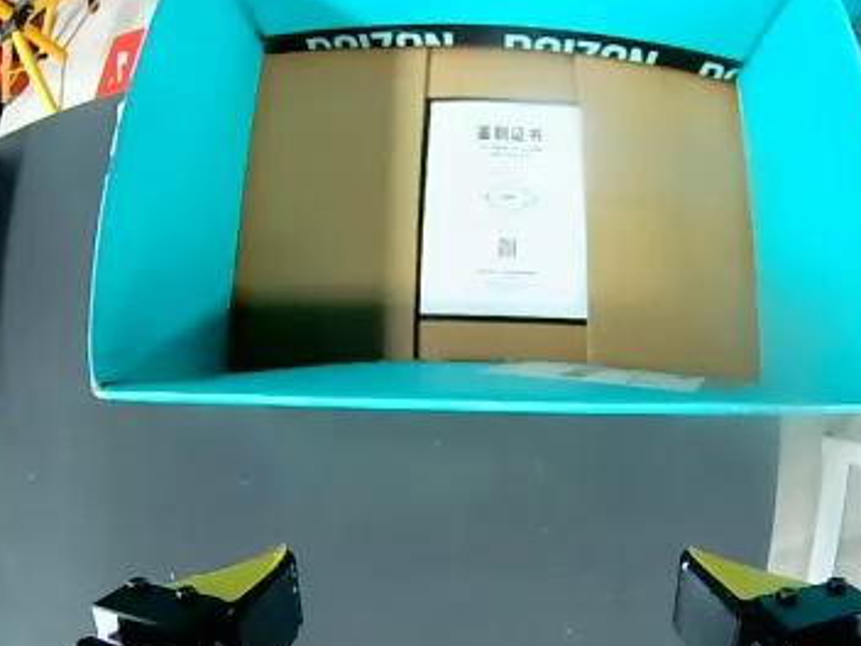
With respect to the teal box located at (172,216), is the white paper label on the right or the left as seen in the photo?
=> Right
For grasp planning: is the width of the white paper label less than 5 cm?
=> No
